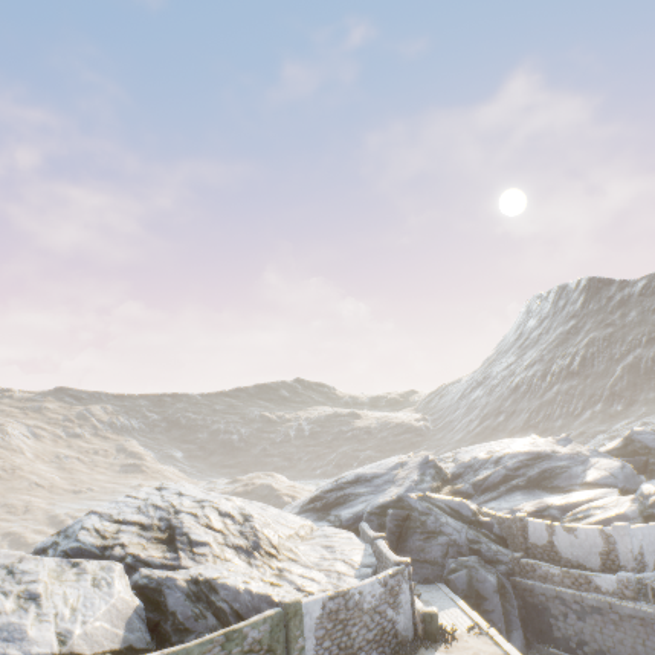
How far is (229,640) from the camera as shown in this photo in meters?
15.1

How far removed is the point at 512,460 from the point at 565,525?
562 inches

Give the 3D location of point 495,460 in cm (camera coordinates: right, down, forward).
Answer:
(1427, 1150, 4020)

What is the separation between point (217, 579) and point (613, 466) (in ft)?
107

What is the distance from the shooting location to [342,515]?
34929mm

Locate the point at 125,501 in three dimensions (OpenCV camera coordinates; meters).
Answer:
(-10.83, 9.64, 26.86)

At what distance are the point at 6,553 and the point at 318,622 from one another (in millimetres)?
11534

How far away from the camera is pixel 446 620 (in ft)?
71.1

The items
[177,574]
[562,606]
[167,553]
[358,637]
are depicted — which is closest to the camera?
[358,637]

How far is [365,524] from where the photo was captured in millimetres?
31354

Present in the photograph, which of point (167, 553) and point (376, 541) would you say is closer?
point (167, 553)

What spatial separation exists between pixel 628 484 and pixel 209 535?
3047 cm

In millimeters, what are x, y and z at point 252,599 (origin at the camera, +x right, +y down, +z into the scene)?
(-2740, 10277, 18133)

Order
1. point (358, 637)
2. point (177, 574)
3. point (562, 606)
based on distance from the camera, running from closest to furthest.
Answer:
point (358, 637)
point (177, 574)
point (562, 606)

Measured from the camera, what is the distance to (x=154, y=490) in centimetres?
2943

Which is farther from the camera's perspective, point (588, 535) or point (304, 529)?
point (304, 529)

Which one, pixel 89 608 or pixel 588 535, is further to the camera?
pixel 588 535

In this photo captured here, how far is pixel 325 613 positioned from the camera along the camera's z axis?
1738 cm

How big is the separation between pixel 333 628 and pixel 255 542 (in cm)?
796

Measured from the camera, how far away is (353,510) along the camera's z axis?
35.1 metres

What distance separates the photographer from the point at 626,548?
22.6 meters

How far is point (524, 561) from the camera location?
87.0 ft

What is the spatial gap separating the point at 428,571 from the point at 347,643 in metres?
11.6
